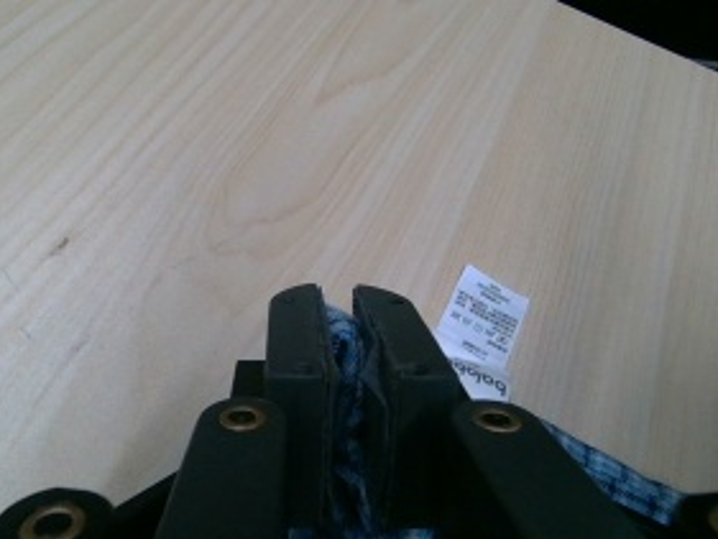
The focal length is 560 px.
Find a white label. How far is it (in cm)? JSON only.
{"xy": [486, 310], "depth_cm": 18.8}
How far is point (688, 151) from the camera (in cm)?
24.6
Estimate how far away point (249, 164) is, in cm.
20.4
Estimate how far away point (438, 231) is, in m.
0.202
